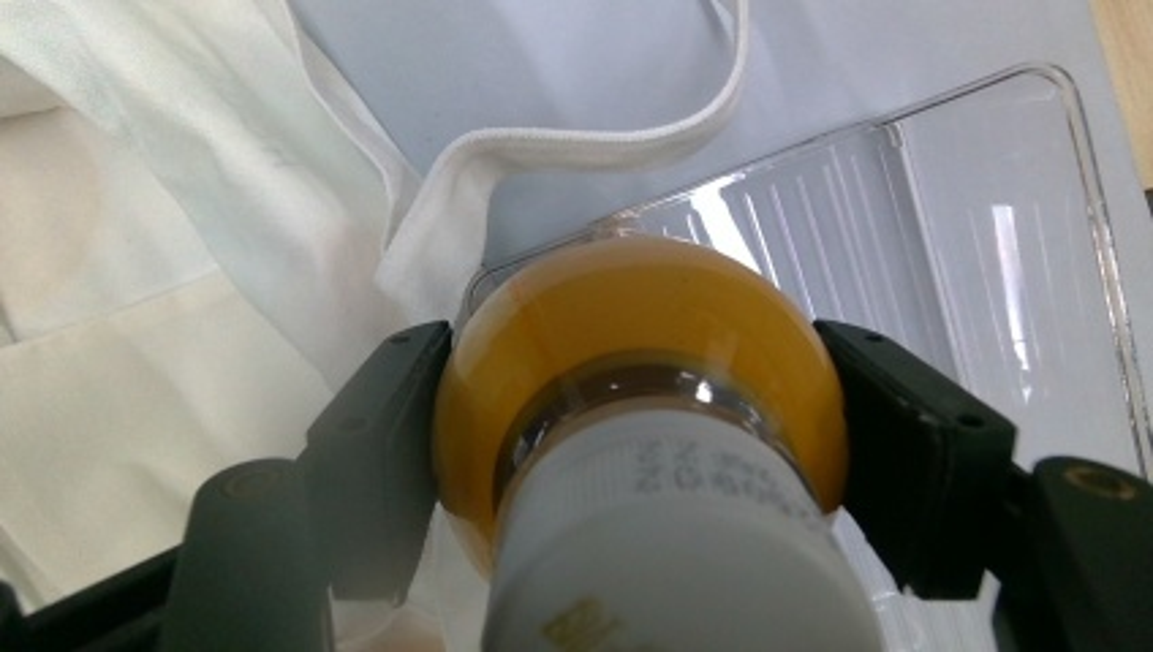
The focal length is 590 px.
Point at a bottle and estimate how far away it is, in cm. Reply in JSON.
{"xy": [643, 449], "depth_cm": 6.1}
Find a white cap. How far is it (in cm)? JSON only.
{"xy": [670, 552], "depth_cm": 5.1}
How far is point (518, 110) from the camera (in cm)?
21.8
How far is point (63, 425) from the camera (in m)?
0.229
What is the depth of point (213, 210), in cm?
17.8
